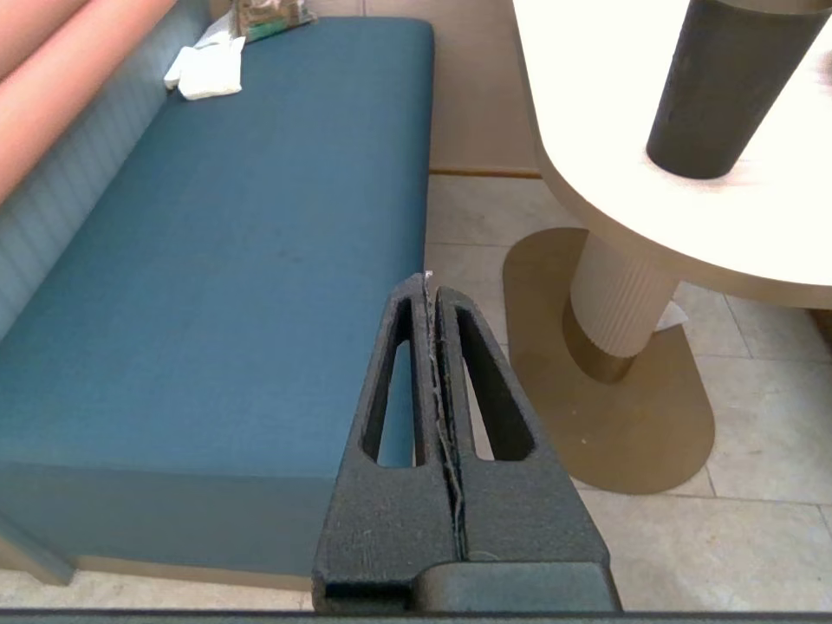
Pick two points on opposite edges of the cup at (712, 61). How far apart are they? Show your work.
Real size: about 7.4 cm
Edge pixels: (678, 39), (774, 101)
Size in the image = sqrt((774 - 678)^2 + (101 - 39)^2) = 114 px
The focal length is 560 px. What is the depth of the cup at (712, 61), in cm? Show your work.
Depth = focal length * real size / size in the image = 560 * 7.4 / 114 = 36.4 cm
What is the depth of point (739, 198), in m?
0.385
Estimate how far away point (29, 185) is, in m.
0.769
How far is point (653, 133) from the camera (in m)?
0.409
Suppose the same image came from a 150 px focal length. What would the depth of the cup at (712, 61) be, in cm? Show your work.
Depth = focal length * real size / size in the image = 150 * 7.4 / 114 = 9.7 cm
